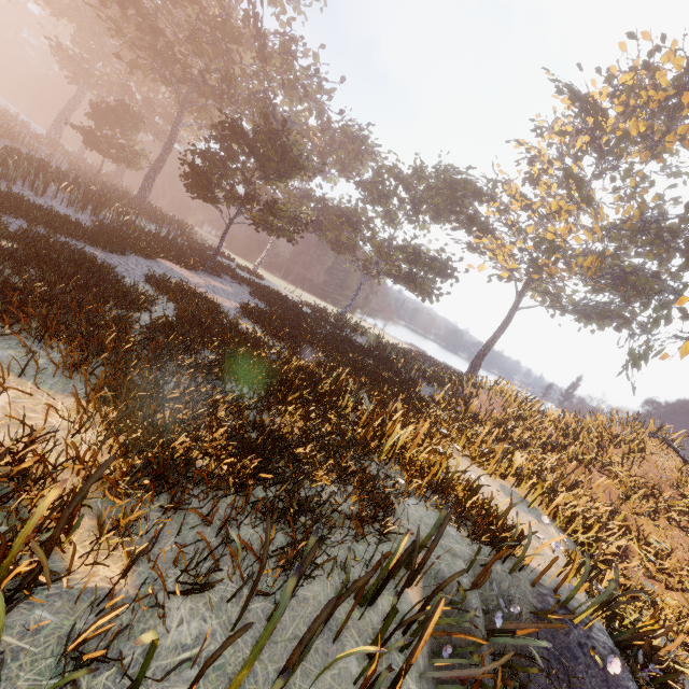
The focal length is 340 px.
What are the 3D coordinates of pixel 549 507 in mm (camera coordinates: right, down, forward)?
(5944, 4727, 9984)

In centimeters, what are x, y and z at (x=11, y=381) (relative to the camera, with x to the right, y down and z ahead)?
(-436, 49, 451)

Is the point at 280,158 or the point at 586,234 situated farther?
the point at 586,234

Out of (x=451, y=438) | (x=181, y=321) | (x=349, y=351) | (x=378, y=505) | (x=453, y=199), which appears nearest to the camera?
(x=378, y=505)

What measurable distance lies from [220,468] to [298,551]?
1607mm

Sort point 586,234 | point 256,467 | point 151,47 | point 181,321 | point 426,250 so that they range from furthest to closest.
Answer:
point 426,250
point 586,234
point 151,47
point 181,321
point 256,467

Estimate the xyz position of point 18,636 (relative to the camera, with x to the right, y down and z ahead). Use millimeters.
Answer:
(-2260, 2028, 2391)

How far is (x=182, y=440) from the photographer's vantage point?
4648 millimetres

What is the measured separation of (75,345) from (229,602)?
4662 mm

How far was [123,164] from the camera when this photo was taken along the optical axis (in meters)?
33.8

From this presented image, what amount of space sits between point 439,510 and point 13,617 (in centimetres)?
632

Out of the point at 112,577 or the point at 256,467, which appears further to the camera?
the point at 256,467

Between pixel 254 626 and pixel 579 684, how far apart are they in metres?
5.82

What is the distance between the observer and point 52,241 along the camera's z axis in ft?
33.0

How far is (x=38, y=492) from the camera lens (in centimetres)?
326

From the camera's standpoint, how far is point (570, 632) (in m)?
5.86

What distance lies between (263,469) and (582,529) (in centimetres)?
986

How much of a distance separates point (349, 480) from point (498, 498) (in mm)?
5948

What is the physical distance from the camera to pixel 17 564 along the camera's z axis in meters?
2.70

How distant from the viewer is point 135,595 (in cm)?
298

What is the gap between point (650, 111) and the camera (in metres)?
27.5

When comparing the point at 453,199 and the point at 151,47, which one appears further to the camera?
the point at 453,199

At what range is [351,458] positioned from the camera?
709 cm
